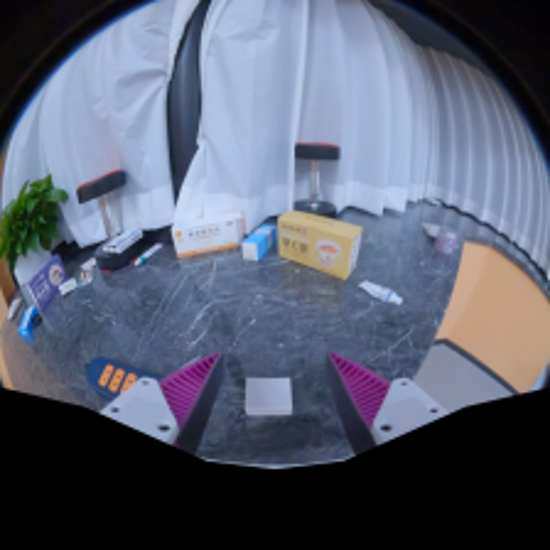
To pick up the white box located at column 222, row 232, how wide is it across?
Approx. 3 inches.
Which sits further from the lens, the white box located at column 222, row 232 or the yellow box located at column 327, row 244?
The white box.
